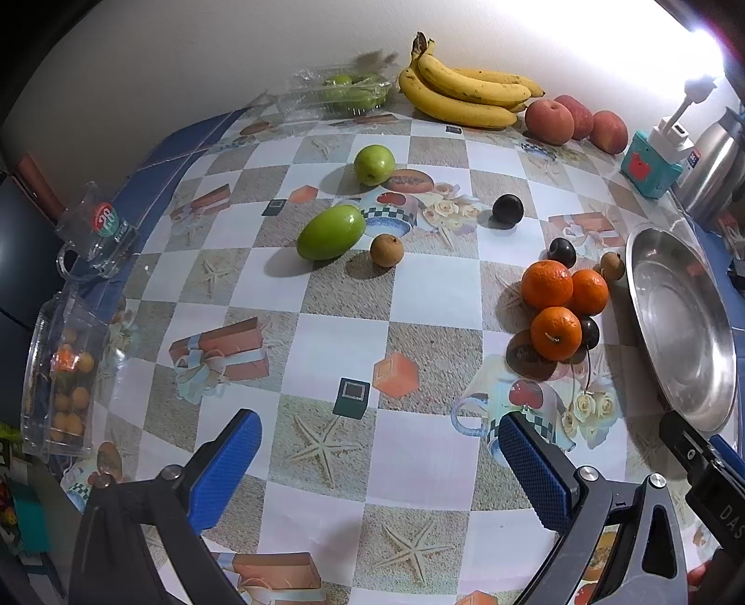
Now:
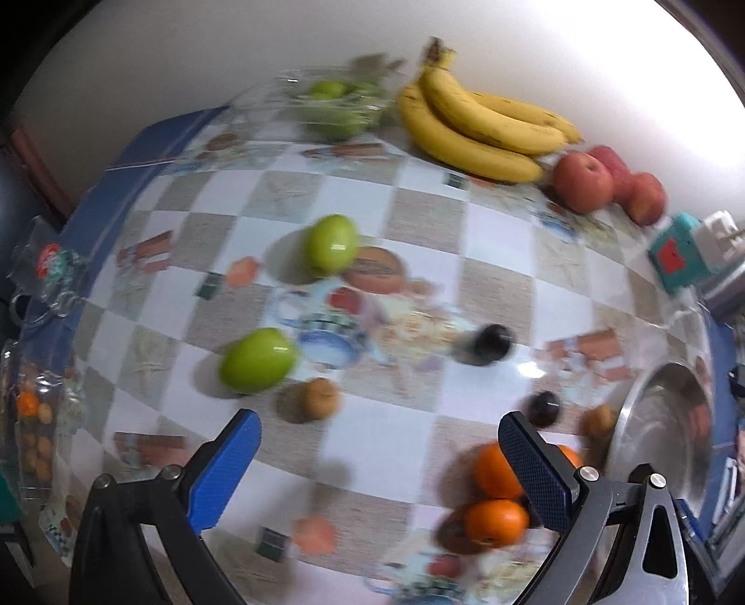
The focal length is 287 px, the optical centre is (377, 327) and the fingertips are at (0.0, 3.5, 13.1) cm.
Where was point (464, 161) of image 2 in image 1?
[456, 115]
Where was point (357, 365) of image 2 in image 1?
[409, 234]
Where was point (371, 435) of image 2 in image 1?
[432, 278]
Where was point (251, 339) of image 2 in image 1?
[328, 212]
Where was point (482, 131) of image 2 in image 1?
[466, 93]
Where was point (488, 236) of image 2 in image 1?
[486, 157]
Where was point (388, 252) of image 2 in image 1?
[415, 171]
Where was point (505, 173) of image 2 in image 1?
[489, 120]
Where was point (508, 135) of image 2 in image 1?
[486, 92]
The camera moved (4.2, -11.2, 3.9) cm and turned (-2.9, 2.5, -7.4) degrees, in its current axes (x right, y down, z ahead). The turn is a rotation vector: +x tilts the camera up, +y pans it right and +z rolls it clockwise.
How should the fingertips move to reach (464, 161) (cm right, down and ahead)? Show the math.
Same point in image 1: (456, 115)
Lens distortion: too large to triangulate
Estimated depth ~ 24.1 cm
Right of the camera ~ 8.7 cm
Down from the camera ~ -16.6 cm
Offset = (right, down, depth) - fingertips = (8.7, -16.6, 24.1) - (0.0, 3.5, 13.1) = (8.7, -20.1, 11.0) cm
Between the fingers? no
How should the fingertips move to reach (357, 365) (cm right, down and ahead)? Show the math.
Same point in image 1: (409, 234)
Lens distortion: small
Without the rotation = (409, 234) rotated by (2.9, -2.5, 7.4) degrees = (410, 222)
Shift in y = 222 - 365 = -143 px
Pixels from centre = 222 - 327 = -105 px
Depth = (focal length * move down - pixels from centre * move ahead) / shift = (287 * (-11.2) - (-105) * 3.9) / (-143) = (-3214.4 - (-409.5)) / (-143) = -2804.9 / (-143) = 19.6 cm
Right of the camera = (x - centre x) * depth / focal length = (357 - 377) * 19.6 / 287 = -1.4 cm
Down from the camera = (y - centre y) * depth / focal length = (365 - 327) * 19.6 / 287 = 2.6 cm
Offset = (right, down, depth) - fingertips = (-1.4, 2.6, 19.6) - (0.0, 3.5, 13.1) = (-1.4, -0.9, 6.5) cm
Between the fingers? no
